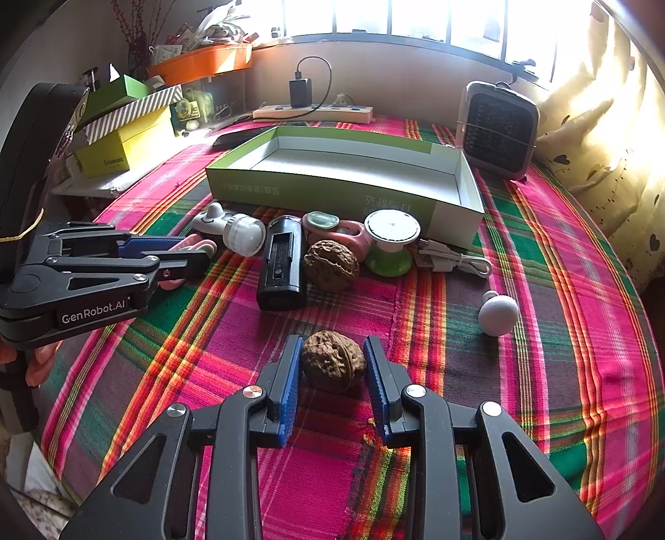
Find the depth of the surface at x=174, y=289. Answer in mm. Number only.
156
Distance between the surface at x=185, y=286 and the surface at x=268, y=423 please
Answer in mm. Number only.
129
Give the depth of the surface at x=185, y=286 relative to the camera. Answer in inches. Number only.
6.2
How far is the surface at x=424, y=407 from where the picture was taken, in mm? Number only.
67
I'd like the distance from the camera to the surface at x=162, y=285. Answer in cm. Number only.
14.9
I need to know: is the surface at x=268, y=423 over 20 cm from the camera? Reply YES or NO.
NO
